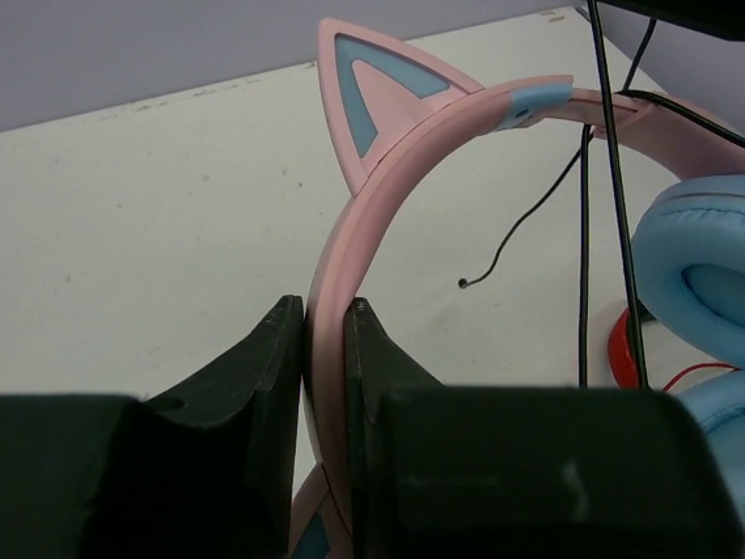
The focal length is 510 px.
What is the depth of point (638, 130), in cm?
17.7
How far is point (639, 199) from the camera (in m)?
0.591
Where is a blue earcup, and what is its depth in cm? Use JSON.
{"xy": [697, 237], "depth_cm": 16.4}
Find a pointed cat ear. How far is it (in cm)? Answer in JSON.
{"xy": [382, 84], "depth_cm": 14.1}
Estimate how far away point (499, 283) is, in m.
0.522
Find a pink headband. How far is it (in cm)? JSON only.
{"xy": [409, 110], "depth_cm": 14.1}
